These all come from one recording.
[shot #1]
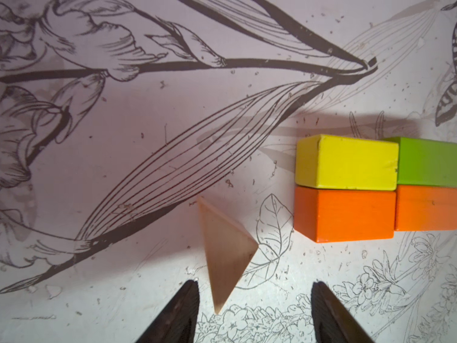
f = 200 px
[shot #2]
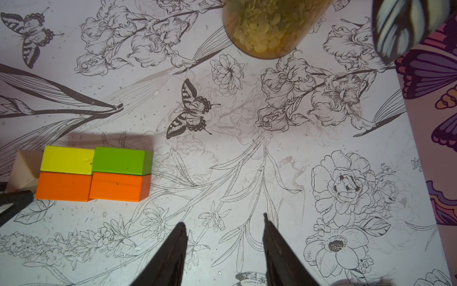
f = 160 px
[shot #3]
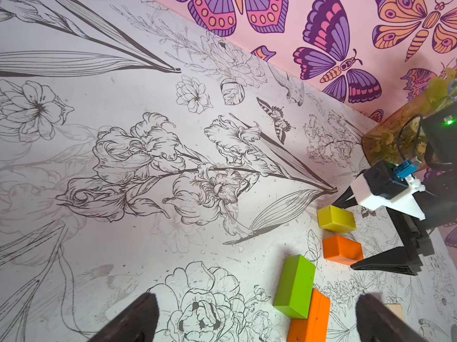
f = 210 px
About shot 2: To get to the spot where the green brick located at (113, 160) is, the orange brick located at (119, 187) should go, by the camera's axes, 10 millimetres to the left, 31 millimetres up and 4 millimetres forward.
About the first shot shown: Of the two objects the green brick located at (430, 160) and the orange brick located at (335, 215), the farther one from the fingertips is the green brick.
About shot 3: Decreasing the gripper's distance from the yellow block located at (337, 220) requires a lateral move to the right.
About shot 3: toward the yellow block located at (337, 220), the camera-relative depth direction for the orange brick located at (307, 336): farther
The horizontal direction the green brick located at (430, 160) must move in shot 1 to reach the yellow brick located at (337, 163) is left.
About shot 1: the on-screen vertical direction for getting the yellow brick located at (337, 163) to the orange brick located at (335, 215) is down
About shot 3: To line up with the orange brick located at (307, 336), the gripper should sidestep right.
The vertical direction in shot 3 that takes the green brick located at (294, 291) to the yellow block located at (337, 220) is up.
